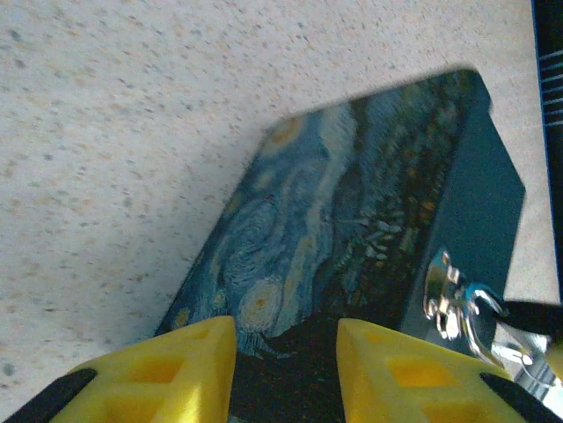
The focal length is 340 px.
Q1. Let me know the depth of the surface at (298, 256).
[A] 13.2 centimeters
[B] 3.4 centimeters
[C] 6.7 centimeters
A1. A

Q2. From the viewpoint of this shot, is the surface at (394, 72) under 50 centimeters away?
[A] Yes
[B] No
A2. A

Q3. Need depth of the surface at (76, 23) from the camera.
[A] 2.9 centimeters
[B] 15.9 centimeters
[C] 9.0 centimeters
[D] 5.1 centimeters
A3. B

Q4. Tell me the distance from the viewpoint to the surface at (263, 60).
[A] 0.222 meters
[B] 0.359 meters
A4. A

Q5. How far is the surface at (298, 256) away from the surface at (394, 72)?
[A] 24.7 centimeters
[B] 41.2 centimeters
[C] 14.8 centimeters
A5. A

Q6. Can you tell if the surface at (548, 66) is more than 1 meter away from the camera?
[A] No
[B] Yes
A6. A

